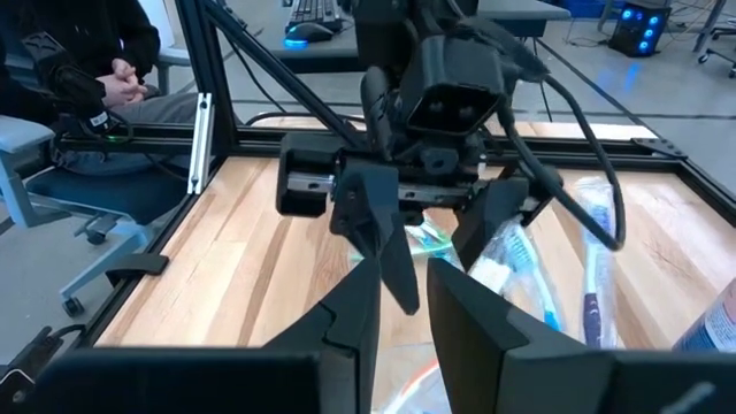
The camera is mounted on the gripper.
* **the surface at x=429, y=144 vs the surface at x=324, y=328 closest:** the surface at x=324, y=328
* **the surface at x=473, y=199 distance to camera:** 0.237 meters
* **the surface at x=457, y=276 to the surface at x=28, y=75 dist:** 0.704 meters
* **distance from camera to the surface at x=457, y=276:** 0.089 meters
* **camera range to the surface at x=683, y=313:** 0.377 meters
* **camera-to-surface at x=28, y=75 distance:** 0.531 meters
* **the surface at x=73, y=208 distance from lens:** 1.097 meters
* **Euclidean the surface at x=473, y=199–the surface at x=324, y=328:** 0.190 meters
